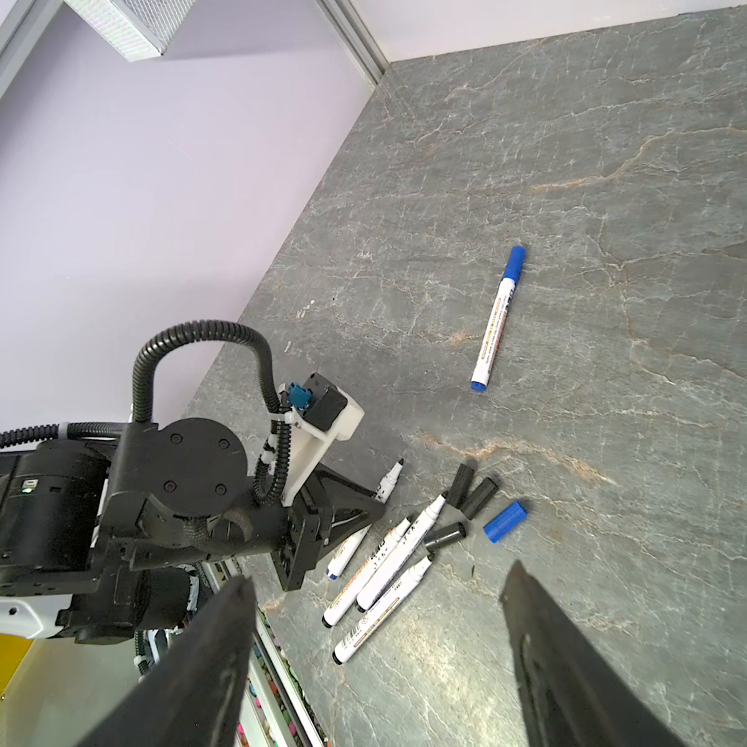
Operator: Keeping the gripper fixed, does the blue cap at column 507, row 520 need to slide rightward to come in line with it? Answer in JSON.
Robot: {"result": false}
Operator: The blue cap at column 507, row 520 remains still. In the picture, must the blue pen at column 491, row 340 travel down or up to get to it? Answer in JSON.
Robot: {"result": "down"}
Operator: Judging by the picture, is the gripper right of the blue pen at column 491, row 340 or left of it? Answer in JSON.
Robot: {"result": "left"}
